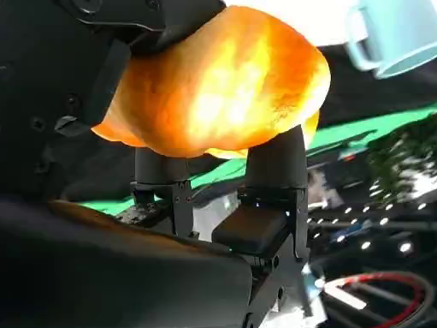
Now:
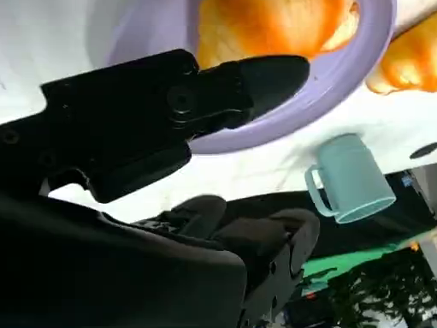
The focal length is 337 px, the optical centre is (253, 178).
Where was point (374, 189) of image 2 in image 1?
[425, 32]
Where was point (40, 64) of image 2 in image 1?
out of view
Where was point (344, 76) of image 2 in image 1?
out of view
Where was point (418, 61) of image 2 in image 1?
out of view
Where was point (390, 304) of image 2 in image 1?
[430, 164]
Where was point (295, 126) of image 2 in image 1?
out of view
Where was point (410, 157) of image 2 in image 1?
out of view
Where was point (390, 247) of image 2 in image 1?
out of view
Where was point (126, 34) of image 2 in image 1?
out of view
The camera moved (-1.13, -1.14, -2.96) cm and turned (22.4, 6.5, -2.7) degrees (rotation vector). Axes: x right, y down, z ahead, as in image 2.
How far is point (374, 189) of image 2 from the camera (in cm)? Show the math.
In image 1: (425, 32)
Lens distortion: small
Without the rotation = (425, 32) rotated by (-22.4, -6.5, 2.7) degrees = (371, 182)
Parallax in y = 182 - 189 = -7 px, too small to triangulate
Depth ≈ 39.3 cm
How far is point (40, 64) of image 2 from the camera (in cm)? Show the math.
In image 1: out of view, so can't triangulate
Depth ≈ 19.2 cm
